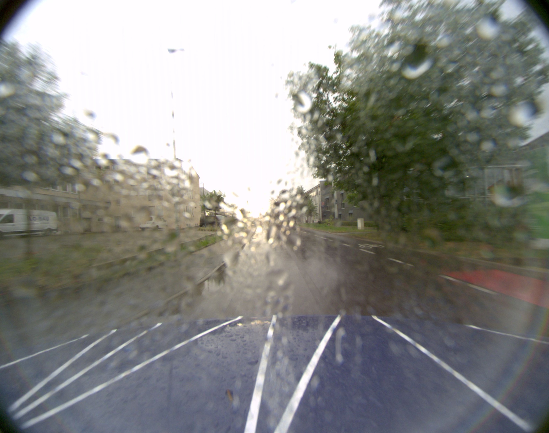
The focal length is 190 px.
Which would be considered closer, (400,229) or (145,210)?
(400,229)

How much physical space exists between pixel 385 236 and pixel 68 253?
14.1m

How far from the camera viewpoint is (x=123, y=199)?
30078mm

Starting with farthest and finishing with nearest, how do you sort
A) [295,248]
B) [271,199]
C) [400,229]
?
1. [271,199]
2. [400,229]
3. [295,248]

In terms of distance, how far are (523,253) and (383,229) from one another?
19.4 ft

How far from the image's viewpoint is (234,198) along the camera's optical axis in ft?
130

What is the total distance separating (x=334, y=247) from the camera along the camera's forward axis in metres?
9.99

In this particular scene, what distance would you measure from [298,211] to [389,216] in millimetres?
26601

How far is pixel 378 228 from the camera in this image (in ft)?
41.2

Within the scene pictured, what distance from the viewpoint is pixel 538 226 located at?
546cm

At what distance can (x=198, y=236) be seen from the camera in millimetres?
15243

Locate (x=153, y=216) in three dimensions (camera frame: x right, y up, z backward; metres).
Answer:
(-19.27, 0.35, -30.54)

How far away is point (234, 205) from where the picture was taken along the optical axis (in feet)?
130

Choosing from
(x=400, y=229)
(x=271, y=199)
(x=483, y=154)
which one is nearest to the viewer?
(x=483, y=154)

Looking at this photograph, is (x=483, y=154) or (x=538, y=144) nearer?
(x=538, y=144)

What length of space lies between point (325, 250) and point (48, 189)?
975 centimetres

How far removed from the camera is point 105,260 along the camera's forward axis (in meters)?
6.39

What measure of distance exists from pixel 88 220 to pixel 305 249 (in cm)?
3459

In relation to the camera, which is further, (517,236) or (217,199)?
(217,199)

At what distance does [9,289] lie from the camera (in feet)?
12.5

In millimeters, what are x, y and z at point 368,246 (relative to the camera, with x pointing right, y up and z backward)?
(4614, -1377, -9553)

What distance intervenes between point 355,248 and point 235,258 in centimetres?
566

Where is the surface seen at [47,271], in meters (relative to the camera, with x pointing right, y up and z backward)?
(-6.35, -1.47, -5.38)
